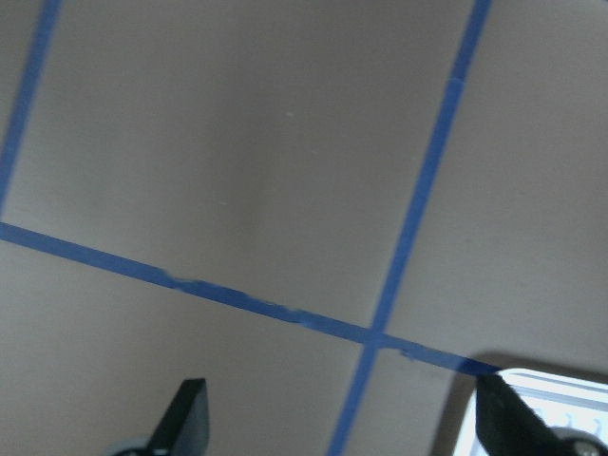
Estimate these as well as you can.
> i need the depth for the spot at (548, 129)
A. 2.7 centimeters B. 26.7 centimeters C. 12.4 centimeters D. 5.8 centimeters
B
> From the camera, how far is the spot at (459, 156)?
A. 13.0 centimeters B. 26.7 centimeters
B
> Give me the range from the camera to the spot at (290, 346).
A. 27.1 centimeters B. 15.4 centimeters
A
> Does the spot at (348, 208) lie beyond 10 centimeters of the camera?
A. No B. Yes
B
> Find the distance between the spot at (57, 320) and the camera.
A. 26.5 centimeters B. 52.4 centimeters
A
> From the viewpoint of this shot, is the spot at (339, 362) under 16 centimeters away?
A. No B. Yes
A
